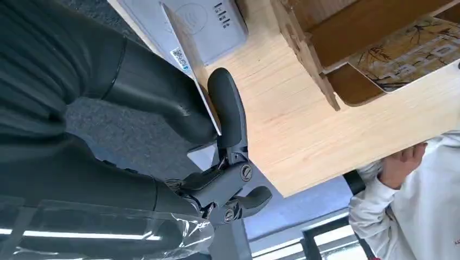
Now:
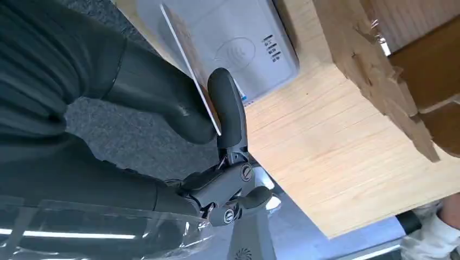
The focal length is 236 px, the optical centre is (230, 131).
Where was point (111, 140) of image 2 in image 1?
[77, 109]
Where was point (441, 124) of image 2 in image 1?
[346, 83]
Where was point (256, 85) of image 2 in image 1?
[209, 49]
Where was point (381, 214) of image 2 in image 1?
[328, 174]
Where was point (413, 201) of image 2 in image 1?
[354, 163]
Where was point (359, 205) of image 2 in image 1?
[309, 165]
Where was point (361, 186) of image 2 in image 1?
[310, 148]
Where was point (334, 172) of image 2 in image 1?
[286, 135]
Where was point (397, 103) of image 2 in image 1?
[312, 64]
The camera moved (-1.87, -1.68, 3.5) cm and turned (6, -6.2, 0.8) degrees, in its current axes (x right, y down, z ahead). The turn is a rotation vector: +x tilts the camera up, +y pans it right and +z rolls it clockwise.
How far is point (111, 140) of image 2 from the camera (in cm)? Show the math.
Same point in image 1: (77, 109)
Lens distortion: small
Corrected for the turn = (77, 109) rotated by (-6, 6.2, -0.8) degrees = (111, 136)
Shift in y = 136 - 140 = -4 px, too small to triangulate
Estimated depth ~ 121.6 cm
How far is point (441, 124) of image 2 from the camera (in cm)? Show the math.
Same point in image 1: (346, 83)
Lens distortion: small
Corrected for the turn = (346, 83) rotated by (-6, 6.2, -0.8) degrees = (377, 104)
Shift in x = 377 - 441 = -64 px
Pixels from centre = 377 - 230 = 147 px
Depth = (focal length * move right - pixels from centre * move ahead) / shift = (236 * (-1.87) - 147 * 3.5) / (-64) = (-441.32 - 514.5) / (-64) = -955.82 / (-64) = 14.9 cm
